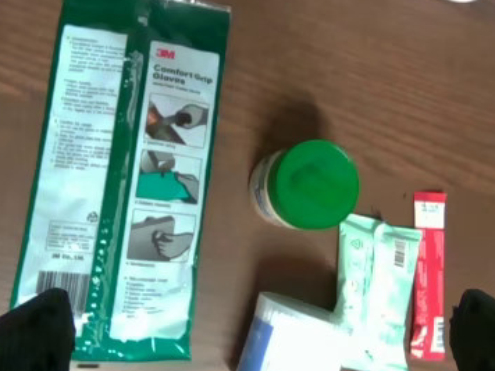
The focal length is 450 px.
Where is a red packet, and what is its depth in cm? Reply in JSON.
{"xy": [427, 345], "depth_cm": 41.9}
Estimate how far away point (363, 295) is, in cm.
39.1
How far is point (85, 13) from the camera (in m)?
0.373
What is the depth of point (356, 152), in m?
0.434
